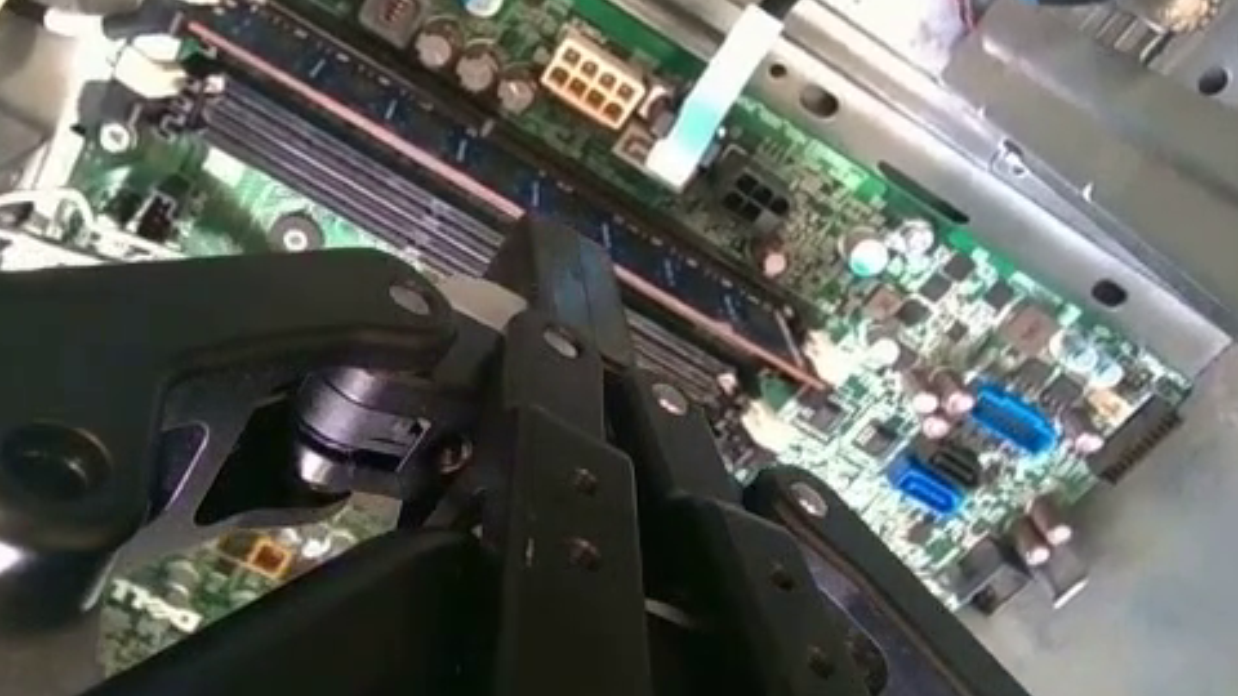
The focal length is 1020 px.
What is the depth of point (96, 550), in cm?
6.7
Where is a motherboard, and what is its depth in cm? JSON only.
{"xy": [401, 83], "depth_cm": 19.8}
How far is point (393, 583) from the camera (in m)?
0.080
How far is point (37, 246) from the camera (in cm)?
20.2
